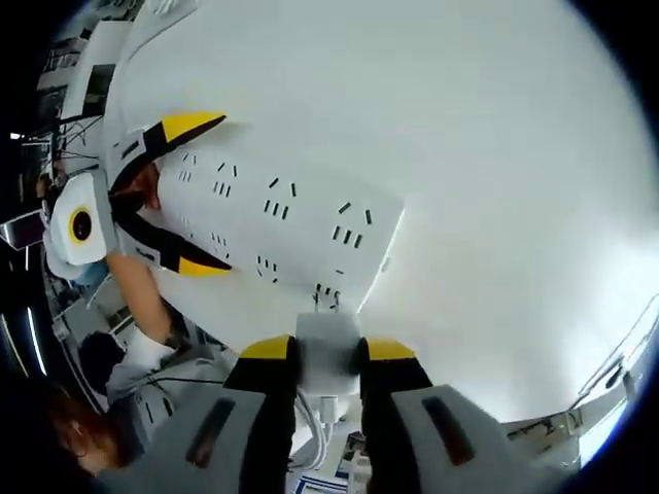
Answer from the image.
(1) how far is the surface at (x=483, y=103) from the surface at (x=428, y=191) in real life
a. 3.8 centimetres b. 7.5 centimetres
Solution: b
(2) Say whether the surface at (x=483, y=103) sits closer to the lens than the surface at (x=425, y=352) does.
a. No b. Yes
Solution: b
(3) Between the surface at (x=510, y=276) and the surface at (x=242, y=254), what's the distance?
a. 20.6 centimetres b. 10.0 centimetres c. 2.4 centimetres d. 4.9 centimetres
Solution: a
